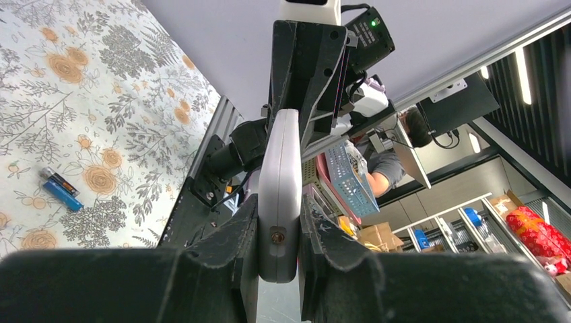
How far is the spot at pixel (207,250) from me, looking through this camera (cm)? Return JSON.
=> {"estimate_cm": 7.4}
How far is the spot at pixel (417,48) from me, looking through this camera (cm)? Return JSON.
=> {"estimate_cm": 77.1}
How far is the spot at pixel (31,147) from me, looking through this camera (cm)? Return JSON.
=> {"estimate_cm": 31.3}
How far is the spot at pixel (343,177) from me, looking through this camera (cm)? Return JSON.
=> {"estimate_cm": 95.5}
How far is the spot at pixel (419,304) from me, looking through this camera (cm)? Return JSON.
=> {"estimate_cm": 3.0}
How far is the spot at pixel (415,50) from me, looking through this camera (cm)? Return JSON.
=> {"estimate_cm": 77.4}
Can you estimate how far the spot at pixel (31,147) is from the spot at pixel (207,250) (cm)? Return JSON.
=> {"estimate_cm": 35.5}
